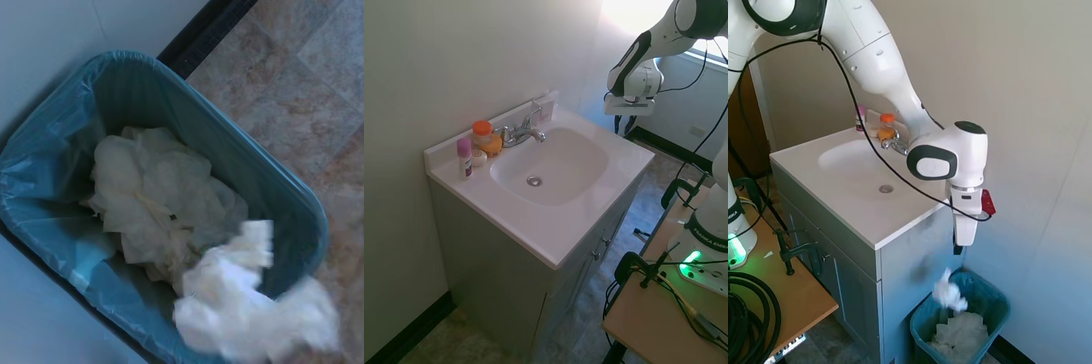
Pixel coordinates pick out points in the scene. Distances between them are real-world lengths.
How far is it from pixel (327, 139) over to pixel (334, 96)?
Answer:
approximately 9.3 centimetres
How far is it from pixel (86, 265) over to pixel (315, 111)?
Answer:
approximately 57.1 centimetres
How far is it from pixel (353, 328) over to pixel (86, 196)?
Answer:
approximately 56.9 centimetres
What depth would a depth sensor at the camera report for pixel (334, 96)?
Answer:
approximately 91.6 centimetres
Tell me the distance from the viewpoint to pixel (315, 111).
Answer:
approximately 91.1 centimetres
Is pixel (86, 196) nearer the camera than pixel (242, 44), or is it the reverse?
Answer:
pixel (86, 196)
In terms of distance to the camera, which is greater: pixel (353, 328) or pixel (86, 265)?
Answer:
pixel (353, 328)
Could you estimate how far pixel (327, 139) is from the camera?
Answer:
approximately 90.7 centimetres
